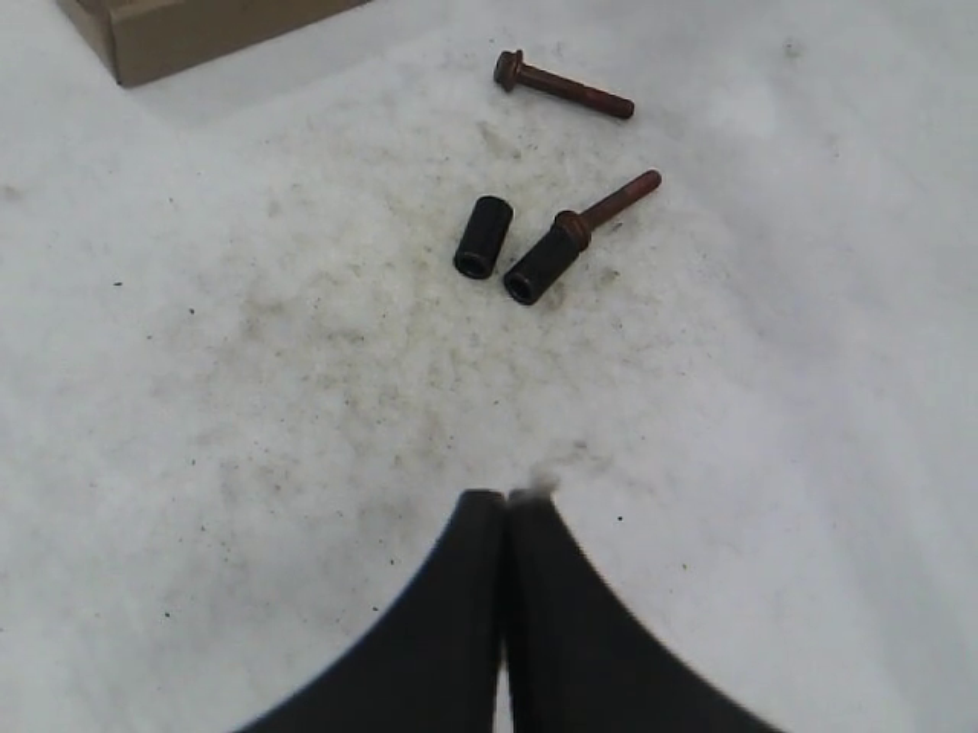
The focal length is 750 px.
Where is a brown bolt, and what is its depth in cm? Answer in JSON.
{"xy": [514, 72], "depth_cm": 37.0}
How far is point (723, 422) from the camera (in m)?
0.33
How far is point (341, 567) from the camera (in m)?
0.27
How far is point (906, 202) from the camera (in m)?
0.43
